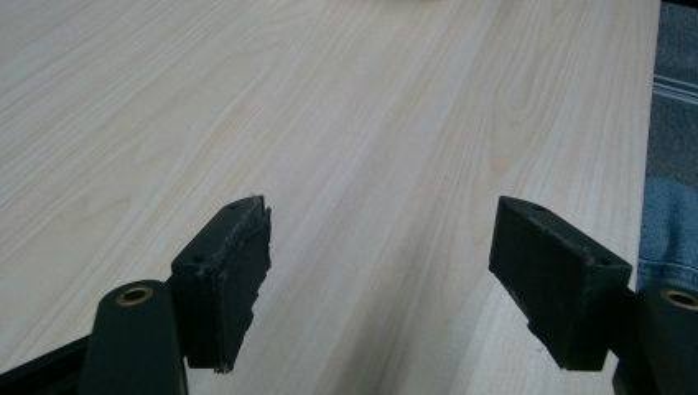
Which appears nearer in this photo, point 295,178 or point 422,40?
point 295,178

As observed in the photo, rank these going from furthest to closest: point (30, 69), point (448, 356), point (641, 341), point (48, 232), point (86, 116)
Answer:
1. point (30, 69)
2. point (86, 116)
3. point (48, 232)
4. point (448, 356)
5. point (641, 341)

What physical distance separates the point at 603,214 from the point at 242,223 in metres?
0.175

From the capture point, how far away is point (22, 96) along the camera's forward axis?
0.227 meters

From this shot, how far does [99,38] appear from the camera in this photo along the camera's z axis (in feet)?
0.846

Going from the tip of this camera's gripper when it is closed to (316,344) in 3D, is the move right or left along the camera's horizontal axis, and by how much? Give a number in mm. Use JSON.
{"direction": "left", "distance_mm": 23}

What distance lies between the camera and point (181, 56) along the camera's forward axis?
0.805 feet

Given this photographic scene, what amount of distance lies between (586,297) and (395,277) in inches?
3.82

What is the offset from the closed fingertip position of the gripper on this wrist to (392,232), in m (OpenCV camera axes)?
(0.011, 0.009, 0.059)

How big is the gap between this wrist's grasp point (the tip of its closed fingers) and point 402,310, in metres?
0.059

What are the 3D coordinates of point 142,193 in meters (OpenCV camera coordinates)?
(-0.109, -0.002, 0.187)

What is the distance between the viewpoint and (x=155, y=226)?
177 millimetres

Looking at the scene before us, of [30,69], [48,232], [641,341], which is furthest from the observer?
[30,69]

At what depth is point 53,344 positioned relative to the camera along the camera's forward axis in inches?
5.86

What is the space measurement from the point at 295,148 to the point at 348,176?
36mm

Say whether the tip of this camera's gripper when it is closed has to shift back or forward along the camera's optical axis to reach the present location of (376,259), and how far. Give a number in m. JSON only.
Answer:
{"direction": "forward", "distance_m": 0.052}

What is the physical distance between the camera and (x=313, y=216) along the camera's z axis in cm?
17.8

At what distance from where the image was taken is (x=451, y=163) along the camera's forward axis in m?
0.193

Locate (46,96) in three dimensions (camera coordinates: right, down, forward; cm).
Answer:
(-19.4, -6.5, 22.7)

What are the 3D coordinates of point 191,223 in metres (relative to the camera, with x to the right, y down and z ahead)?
(-0.078, 0.013, 0.178)

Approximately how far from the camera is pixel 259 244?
95 millimetres

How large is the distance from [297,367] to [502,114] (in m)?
0.176

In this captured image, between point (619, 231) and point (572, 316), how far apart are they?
0.131m

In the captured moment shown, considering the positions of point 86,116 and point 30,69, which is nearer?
point 86,116

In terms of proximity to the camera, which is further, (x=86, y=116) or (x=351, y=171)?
(x=86, y=116)

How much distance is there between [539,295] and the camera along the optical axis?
8.2cm

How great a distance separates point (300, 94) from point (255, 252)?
6.04 inches
